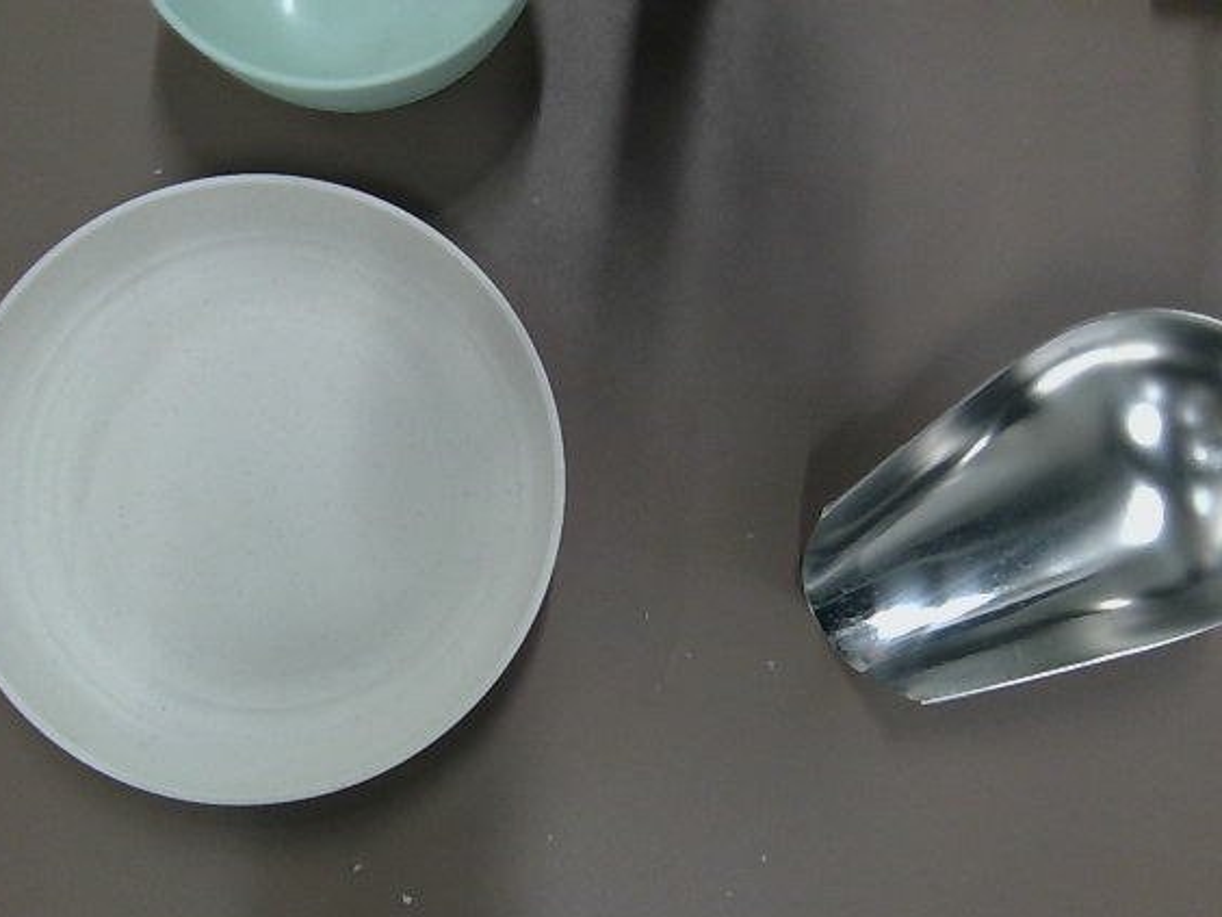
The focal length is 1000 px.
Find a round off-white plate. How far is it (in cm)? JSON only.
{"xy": [252, 465], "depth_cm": 34.1}
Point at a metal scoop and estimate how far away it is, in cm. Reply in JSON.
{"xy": [1036, 540], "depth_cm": 31.1}
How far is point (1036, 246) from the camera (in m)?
0.340
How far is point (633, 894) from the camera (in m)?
0.331
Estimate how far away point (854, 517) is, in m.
0.322
